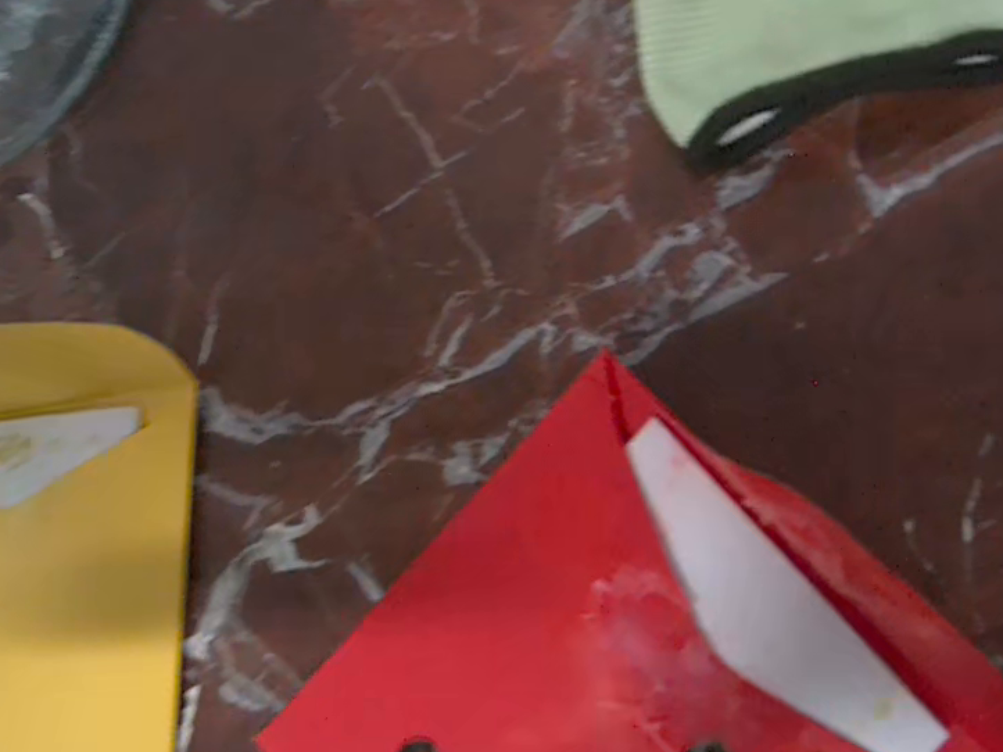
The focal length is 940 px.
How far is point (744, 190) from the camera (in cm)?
20.4
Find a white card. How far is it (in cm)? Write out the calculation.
Location: (784, 638)
Opposite edges: (719, 655), (806, 576)
Apparent span = √((806 − 719)² + (655 − 576)²) = 118 px
Physical span ≈ 2.1 cm
Distance = focal length × physical span ÷ apparent span = 940 × 2.1 ÷ 118 = 16.7 cm
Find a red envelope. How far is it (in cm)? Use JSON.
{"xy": [534, 655], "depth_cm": 18.5}
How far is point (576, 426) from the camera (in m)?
0.196
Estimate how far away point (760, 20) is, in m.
0.204
